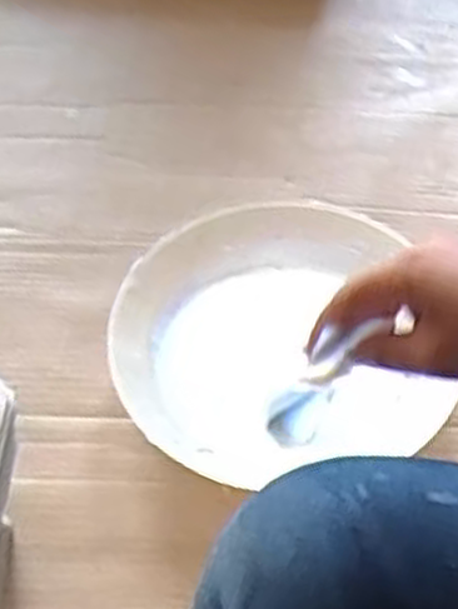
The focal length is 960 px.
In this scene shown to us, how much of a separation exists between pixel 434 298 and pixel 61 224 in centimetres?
35.8

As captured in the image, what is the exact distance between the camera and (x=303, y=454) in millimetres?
586

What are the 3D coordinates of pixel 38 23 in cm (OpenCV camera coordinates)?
(-17.2, -25.4, 88.8)

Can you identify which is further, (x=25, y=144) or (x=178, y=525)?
(x=25, y=144)

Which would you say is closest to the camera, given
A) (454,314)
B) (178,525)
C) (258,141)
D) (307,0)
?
(454,314)

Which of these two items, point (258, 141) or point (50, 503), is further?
point (258, 141)

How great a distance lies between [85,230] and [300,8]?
12.16 inches

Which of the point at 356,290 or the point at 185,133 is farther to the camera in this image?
the point at 185,133

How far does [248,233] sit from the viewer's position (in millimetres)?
663

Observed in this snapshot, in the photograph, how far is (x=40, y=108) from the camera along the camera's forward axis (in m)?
0.81

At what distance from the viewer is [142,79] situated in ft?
2.70

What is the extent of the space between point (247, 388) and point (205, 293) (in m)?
0.08

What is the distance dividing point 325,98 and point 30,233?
26.7 centimetres

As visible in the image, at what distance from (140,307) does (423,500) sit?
0.987 ft

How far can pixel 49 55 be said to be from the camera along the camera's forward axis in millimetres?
851

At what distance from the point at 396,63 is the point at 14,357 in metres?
0.42

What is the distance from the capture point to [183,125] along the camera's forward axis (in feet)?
2.59

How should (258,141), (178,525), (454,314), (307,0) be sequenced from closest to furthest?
(454,314) < (178,525) < (258,141) < (307,0)

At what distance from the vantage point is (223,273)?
657mm

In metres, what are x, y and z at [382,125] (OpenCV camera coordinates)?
(0.125, -0.146, 0.783)

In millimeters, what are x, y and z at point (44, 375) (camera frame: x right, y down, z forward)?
(-120, 47, 639)

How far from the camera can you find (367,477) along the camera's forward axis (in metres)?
0.37

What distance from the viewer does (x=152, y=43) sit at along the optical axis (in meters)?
0.86
